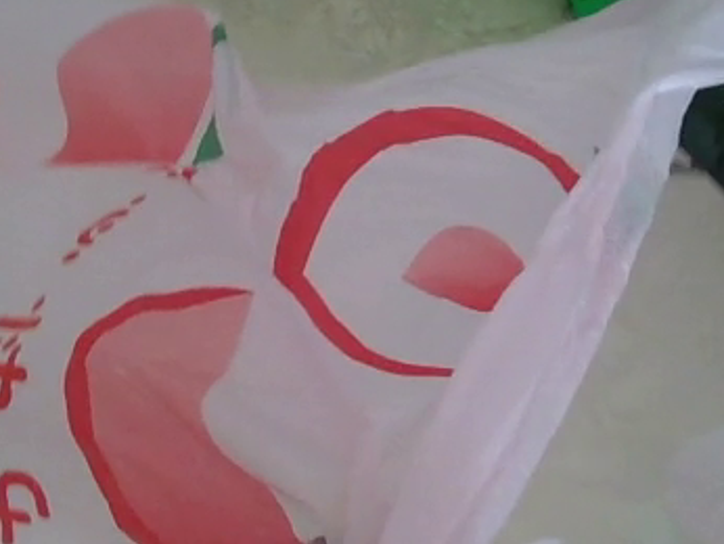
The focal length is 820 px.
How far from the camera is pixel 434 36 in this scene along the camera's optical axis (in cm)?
46.0

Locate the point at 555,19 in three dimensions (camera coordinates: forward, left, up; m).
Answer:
(0.502, -0.117, 0.152)

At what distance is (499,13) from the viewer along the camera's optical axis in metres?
0.482

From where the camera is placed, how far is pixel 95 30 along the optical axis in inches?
14.31

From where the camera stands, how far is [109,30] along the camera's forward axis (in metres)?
0.366

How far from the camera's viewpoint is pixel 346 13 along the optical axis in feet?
1.430

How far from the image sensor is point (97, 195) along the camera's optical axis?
11.82 inches

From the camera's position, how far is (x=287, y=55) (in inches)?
16.44

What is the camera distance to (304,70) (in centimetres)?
42.1

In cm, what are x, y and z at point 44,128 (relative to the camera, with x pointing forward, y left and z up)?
(32.1, 12.6, 5.7)

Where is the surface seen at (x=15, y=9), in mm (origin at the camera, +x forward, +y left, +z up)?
(355, 152, 115)

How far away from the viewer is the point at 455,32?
18.38 inches
